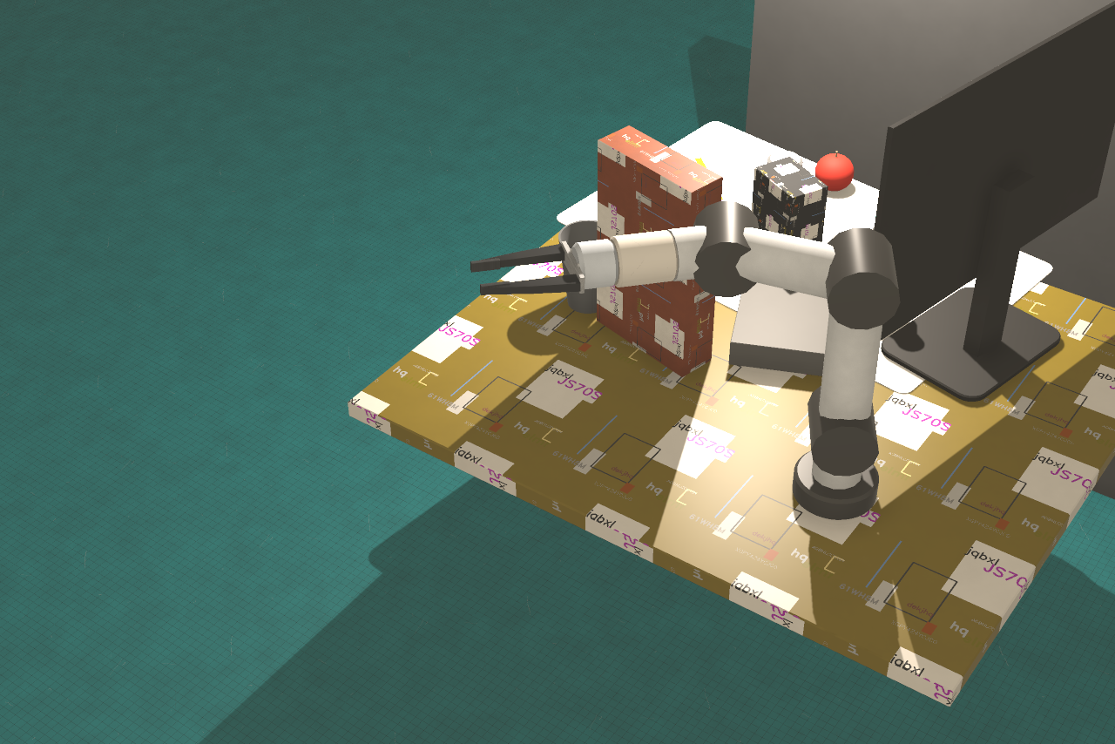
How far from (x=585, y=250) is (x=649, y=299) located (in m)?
0.344

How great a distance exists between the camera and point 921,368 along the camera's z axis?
224.4 centimetres

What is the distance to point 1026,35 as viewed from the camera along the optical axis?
2.570m

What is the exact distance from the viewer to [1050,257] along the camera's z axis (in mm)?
2760

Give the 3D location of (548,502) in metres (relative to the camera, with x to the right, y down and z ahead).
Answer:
(-0.012, 0.165, 2.073)

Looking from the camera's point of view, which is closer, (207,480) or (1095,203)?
(1095,203)

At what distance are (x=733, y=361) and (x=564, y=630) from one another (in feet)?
2.215

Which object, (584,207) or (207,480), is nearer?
(584,207)

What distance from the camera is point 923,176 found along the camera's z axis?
1973 mm

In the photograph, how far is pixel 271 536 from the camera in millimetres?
2897

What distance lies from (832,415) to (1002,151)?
428 millimetres

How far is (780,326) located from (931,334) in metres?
0.219

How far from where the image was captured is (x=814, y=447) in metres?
1.966

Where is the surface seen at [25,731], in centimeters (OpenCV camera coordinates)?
(-83.5, 56.4, 256.5)

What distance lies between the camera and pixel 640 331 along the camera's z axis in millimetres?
2280

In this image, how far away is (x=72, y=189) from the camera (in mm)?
3789
